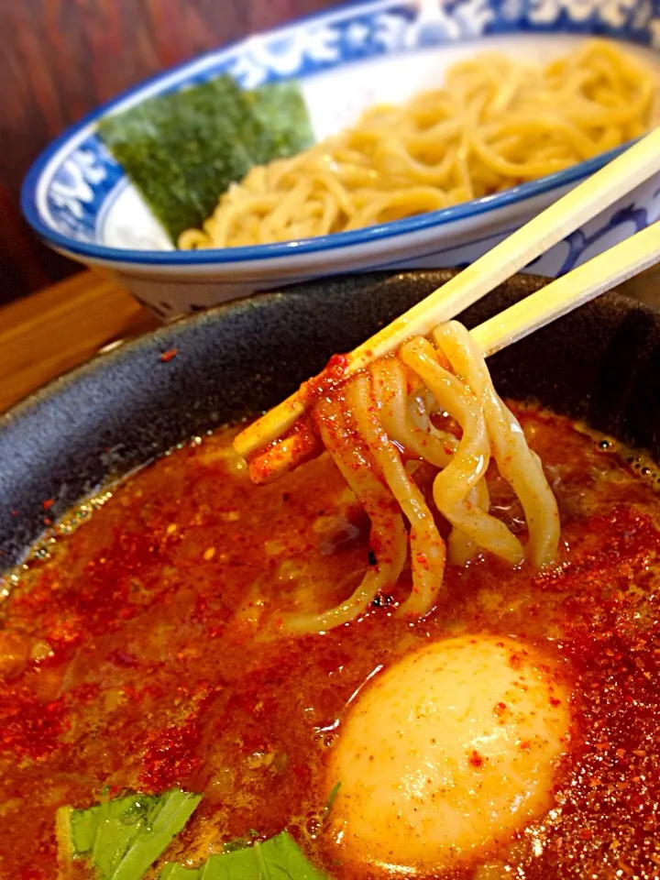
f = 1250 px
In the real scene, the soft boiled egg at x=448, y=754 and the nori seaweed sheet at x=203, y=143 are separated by 25.7 cm, point to point.
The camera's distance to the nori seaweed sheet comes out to 42.1 cm.
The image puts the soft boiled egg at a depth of 22.8 cm.
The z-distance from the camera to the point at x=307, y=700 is 24.7 cm.
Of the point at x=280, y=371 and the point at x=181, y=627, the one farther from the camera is the point at x=280, y=371.
